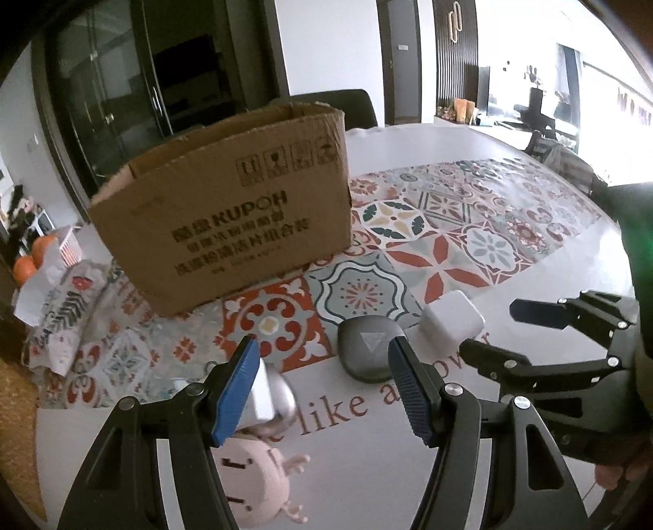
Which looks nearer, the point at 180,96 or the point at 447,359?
the point at 447,359

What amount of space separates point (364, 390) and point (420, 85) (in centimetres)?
319.3

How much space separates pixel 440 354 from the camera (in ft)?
0.605

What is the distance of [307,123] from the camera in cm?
16.4

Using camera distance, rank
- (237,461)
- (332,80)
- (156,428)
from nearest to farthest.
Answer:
(156,428)
(237,461)
(332,80)

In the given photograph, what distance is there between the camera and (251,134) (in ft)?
0.507

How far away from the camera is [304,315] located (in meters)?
0.231

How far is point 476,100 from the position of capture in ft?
6.665

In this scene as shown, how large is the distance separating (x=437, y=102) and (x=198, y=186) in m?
2.936

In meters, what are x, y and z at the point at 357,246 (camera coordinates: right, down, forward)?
(0.039, -0.035, 0.286)

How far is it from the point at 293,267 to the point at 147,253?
148mm

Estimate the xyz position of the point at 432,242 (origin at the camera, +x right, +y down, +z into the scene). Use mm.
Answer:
(130, -41, 278)

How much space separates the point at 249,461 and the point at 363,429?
84 mm

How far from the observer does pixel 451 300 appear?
0.190 meters

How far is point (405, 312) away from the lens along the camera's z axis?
221 mm

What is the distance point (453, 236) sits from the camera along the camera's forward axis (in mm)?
284

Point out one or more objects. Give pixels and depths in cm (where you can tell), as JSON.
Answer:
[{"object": "dark grey round case", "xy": [369, 351], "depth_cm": 17.2}, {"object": "wicker basket", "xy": [16, 408]}, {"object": "white charger cube", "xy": [451, 326], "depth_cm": 17.4}, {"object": "flowered cloth", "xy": [69, 310]}, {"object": "small basket", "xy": [70, 247]}, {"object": "open cardboard box", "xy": [229, 220], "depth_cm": 19.6}]

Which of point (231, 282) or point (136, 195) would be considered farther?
point (231, 282)
